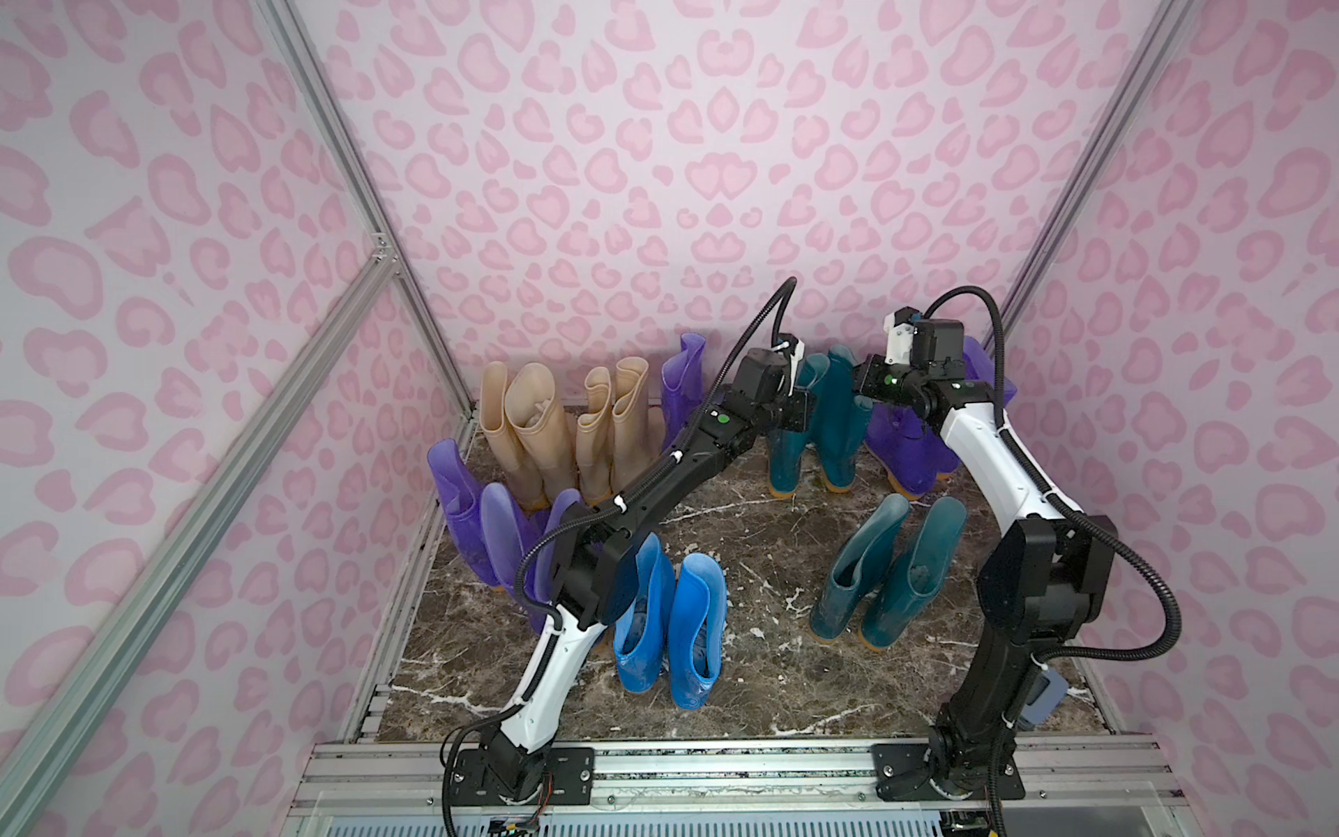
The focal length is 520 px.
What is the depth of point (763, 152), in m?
0.865
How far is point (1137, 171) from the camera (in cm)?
79.4
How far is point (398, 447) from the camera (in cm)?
101.8
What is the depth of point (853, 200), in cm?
92.7
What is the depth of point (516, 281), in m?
1.034
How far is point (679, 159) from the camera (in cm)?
87.2
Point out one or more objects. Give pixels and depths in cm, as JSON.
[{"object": "blue rain boot lying", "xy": [697, 600], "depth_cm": 65.6}, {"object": "beige rain boot held", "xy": [595, 427], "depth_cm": 84.7}, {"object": "right aluminium corner post", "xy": [1142, 65], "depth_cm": 73.9}, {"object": "purple rain boot lying", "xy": [682, 374], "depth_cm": 89.9}, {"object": "aluminium corner frame post", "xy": [386, 260], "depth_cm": 91.9}]
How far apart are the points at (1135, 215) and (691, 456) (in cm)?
78.9
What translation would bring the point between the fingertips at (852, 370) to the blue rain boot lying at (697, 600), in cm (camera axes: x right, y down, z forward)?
-27.7, 32.8, -25.7
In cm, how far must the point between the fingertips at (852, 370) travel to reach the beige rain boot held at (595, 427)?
45.4
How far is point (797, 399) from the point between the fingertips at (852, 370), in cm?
18.2
